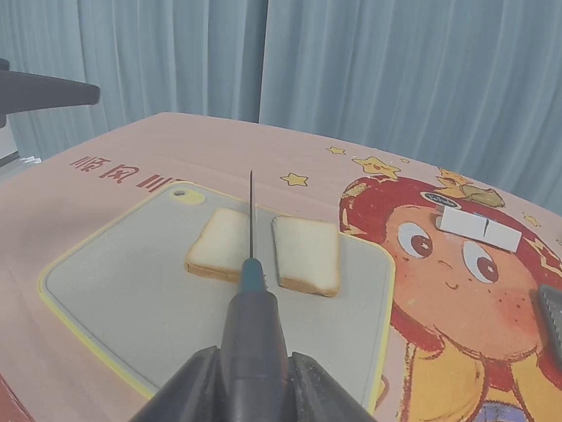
To make the centring error on the cutting board located at x=122, y=289 worse, should the camera be rotated left or right? right
Which side of the image is free of the cutting board located at x=122, y=289, right or left? right
